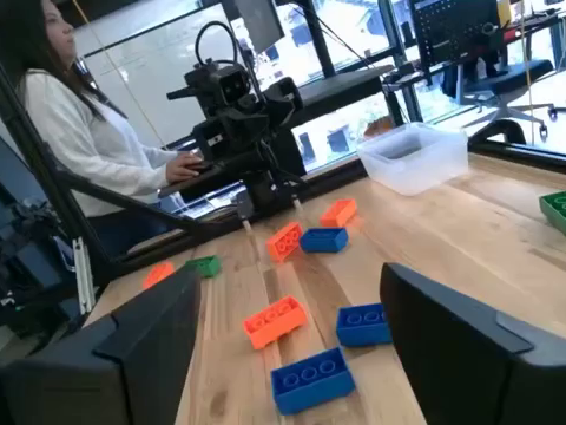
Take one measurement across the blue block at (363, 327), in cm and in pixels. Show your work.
Real span ≈ 3.5 cm
Opposite edges: (361, 306), (365, 345)
Apparent span = √((365 − 361)² + (345 − 306)²) = 39 px
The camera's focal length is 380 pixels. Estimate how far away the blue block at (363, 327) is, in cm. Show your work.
Distance = focal length × real span / apparent span = 380 × 3.5 / 39 = 34.1 cm
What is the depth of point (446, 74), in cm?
304.6
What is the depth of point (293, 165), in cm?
118.2
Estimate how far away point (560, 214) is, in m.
0.377
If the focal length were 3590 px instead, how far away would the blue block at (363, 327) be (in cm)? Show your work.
Distance = focal length × real span / apparent span = 3590 × 3.5 / 39 = 322.2 cm
